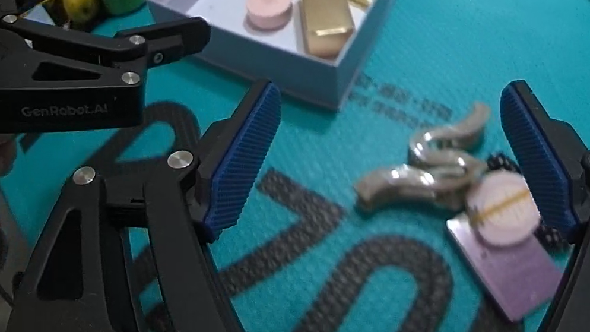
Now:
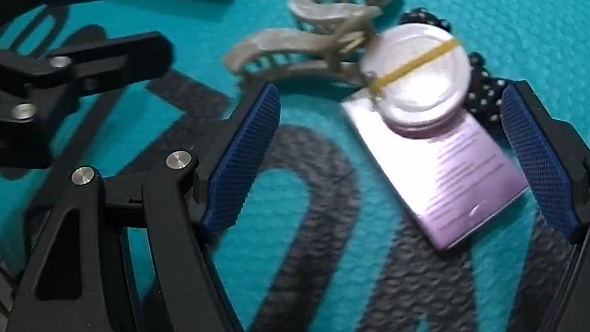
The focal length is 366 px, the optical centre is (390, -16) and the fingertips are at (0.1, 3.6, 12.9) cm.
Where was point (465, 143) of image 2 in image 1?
[531, 256]
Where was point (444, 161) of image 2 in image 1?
[517, 266]
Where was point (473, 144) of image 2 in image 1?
[536, 256]
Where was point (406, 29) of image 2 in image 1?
[499, 174]
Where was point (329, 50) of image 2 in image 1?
[446, 189]
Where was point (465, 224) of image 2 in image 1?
[527, 305]
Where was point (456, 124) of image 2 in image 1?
[527, 244]
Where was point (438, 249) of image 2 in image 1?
[508, 320]
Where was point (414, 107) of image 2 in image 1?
[502, 233]
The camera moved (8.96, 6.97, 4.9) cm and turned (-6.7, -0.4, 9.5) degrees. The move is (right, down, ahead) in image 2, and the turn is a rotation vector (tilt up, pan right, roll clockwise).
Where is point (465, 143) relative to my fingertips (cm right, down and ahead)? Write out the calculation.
Same point in image 1: (531, 256)
Lens distortion: too large to triangulate
Estimated depth ≈ 15.5 cm
Right of the camera ≈ 3.4 cm
Down from the camera ≈ 7.3 cm
From the fingertips = (right, down, depth) - fingertips = (3.4, 7.3, 15.5) - (0.1, 3.6, 12.9) = (3.3, 3.7, 2.6) cm
Between the fingers? no
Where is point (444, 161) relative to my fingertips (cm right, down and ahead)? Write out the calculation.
Same point in image 1: (517, 266)
Lens distortion: too large to triangulate
Estimated depth ≈ 15.0 cm
Right of the camera ≈ 2.4 cm
Down from the camera ≈ 7.9 cm
From the fingertips = (right, down, depth) - fingertips = (2.4, 7.9, 15.0) - (0.1, 3.6, 12.9) = (2.3, 4.3, 2.1) cm
Between the fingers? no
